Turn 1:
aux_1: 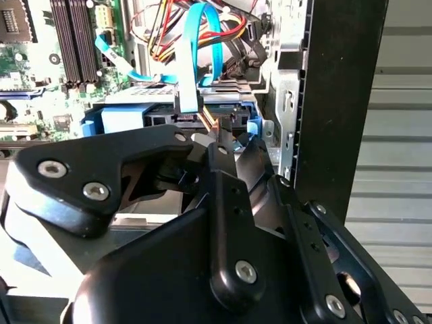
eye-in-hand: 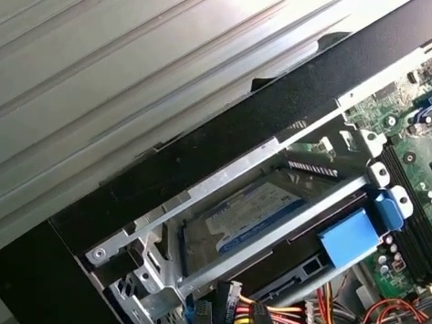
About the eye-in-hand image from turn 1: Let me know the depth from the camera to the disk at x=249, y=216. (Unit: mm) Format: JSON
{"result_mm": 237}
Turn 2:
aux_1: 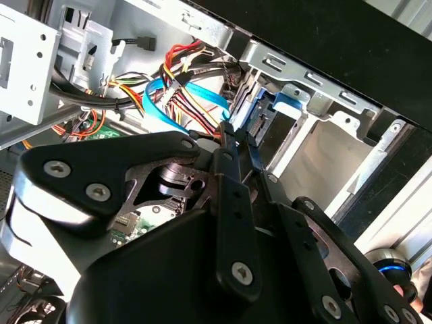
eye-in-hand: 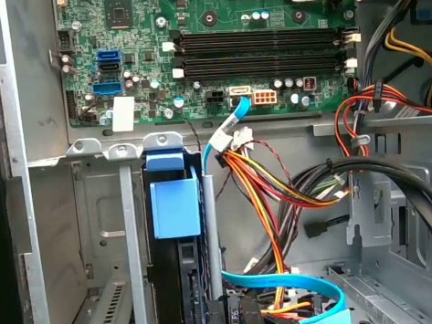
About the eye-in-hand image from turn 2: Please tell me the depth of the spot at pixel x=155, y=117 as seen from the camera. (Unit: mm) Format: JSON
{"result_mm": 295}
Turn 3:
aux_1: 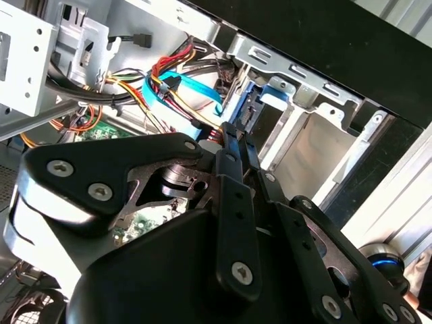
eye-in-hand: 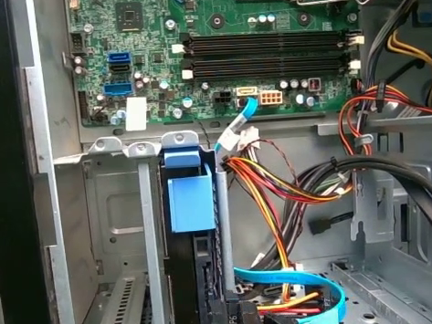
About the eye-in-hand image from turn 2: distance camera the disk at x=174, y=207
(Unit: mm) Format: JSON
{"result_mm": 162}
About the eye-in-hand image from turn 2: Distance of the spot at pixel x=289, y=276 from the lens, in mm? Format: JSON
{"result_mm": 216}
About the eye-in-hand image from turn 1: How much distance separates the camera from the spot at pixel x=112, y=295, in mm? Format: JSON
{"result_mm": 152}
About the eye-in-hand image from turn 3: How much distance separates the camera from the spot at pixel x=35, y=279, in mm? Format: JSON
{"result_mm": 148}
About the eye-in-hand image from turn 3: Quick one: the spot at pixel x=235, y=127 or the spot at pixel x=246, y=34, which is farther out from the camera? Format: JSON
{"result": "spot at pixel x=246, y=34"}
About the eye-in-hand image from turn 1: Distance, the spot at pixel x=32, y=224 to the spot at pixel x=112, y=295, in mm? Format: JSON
{"result_mm": 195}
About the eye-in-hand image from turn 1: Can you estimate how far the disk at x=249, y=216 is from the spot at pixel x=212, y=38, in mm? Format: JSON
{"result_mm": 165}
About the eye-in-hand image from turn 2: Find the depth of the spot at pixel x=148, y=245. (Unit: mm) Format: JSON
{"result_mm": 168}
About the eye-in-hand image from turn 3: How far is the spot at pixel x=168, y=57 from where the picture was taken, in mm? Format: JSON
{"result_mm": 300}
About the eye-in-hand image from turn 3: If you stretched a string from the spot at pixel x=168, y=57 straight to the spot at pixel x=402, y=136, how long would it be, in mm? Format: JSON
{"result_mm": 194}
